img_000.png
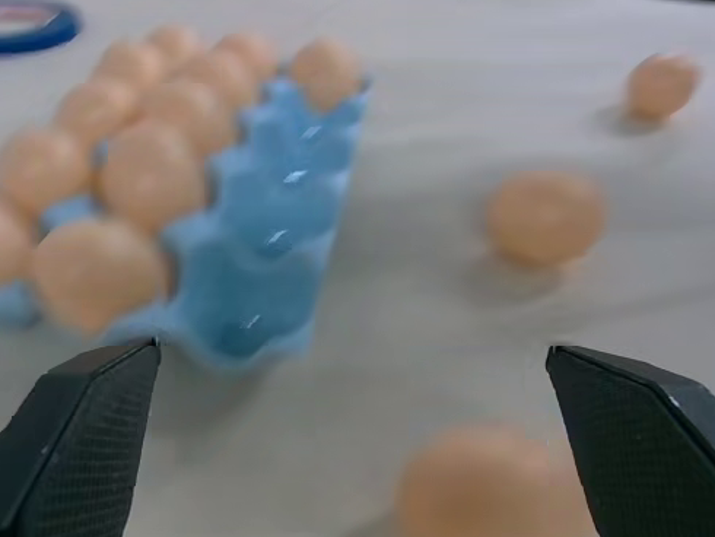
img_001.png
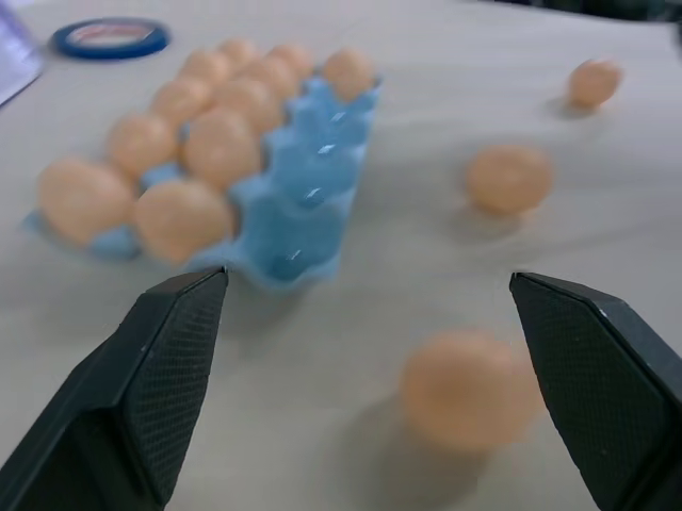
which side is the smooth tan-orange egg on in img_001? Right.
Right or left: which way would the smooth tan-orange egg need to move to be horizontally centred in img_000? Left.
